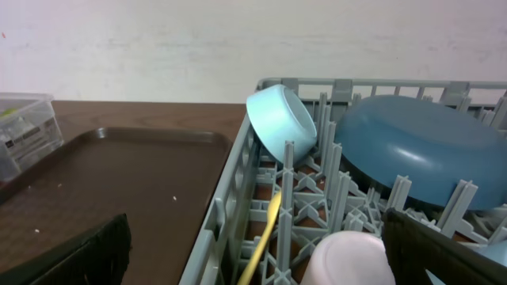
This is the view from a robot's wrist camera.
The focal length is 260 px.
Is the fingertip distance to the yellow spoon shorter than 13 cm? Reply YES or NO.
NO
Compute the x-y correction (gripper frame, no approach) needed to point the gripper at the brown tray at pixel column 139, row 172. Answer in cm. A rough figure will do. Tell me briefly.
Go 17 cm left and 14 cm down.
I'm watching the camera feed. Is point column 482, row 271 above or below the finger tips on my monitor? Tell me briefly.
Point column 482, row 271 appears below the finger tips in the picture.
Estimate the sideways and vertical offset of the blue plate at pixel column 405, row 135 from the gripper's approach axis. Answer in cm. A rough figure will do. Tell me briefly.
Move 16 cm right and 4 cm down.
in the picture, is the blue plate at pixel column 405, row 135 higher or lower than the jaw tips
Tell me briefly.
In the picture, the blue plate at pixel column 405, row 135 appears higher than the jaw tips.
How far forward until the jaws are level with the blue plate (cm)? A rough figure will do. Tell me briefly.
18 cm more.
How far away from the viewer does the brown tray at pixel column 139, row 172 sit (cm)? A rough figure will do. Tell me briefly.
The brown tray sits about 40 cm away.
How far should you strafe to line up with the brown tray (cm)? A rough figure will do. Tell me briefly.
It comes to 17 cm left.
